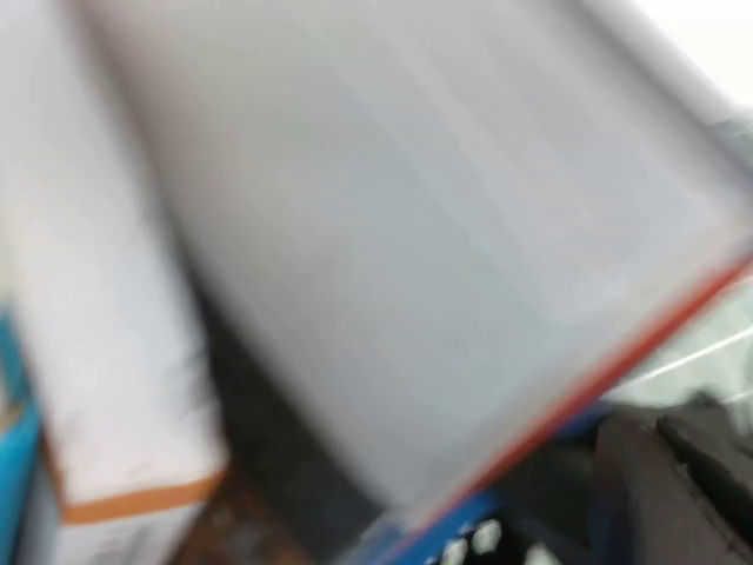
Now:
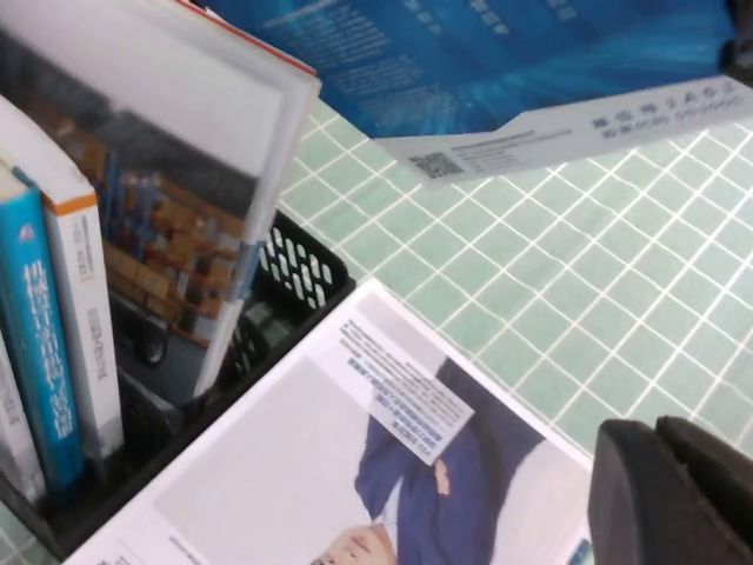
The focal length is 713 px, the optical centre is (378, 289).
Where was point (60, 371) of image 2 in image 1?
out of view
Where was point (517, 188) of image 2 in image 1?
hidden
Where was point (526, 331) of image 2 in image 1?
out of view
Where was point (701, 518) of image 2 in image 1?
on the gripper
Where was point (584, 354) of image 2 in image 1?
out of view
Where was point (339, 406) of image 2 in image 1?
out of view
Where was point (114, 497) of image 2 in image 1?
out of view
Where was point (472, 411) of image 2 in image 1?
out of view
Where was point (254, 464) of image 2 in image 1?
out of view
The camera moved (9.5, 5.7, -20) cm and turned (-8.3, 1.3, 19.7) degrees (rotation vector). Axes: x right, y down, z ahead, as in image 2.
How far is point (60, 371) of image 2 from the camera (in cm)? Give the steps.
Same point in image 1: out of view, so can't triangulate
Depth ≈ 35.7 cm
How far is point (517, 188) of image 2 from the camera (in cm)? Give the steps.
Same point in image 1: hidden, so can't triangulate
Depth ≈ 69.2 cm
